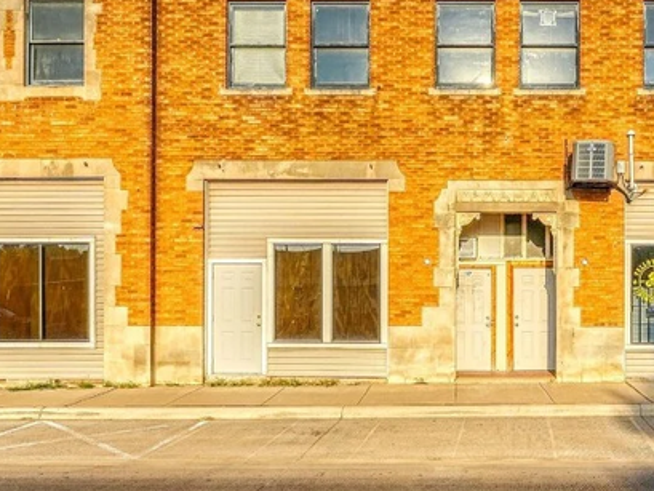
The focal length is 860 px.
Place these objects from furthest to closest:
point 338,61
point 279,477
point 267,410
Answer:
point 338,61, point 267,410, point 279,477

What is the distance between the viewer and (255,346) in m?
16.2

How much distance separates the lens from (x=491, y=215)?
52.3ft

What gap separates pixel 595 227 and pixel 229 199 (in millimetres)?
6741

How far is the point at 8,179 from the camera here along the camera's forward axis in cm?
1677

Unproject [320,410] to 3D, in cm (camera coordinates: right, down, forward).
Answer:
(-7, 253, 1336)

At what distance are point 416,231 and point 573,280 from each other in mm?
2999

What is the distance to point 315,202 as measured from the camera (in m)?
16.0

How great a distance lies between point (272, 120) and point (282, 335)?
12.9 feet

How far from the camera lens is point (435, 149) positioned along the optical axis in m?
15.5

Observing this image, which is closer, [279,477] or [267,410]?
[279,477]

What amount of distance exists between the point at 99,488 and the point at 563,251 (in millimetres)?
9038

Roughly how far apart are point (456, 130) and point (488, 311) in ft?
11.3

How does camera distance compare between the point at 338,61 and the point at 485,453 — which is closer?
the point at 485,453

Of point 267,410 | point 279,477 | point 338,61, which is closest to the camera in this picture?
point 279,477

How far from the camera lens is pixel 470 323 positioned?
1595cm

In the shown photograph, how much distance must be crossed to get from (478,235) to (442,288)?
1367mm

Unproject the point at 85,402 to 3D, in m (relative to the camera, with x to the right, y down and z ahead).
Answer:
(-3.77, 2.51, 14.57)

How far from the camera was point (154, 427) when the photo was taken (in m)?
13.1

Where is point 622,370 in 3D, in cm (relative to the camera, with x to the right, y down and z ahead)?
(537, 228, 1494)

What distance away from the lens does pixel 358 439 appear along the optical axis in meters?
11.6

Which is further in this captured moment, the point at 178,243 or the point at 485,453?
the point at 178,243

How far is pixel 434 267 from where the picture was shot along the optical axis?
15496 millimetres
